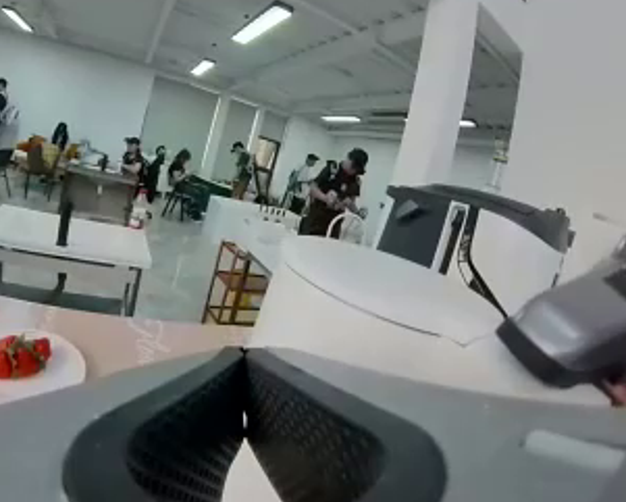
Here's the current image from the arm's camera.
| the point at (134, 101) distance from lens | 421.9 centimeters. |
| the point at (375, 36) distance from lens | 276.9 centimeters. |
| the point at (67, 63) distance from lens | 352.7 centimeters. |
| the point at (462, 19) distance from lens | 158.2 centimeters. |
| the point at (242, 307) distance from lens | 204.4 centimeters. |
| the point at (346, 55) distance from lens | 326.4 centimeters. |
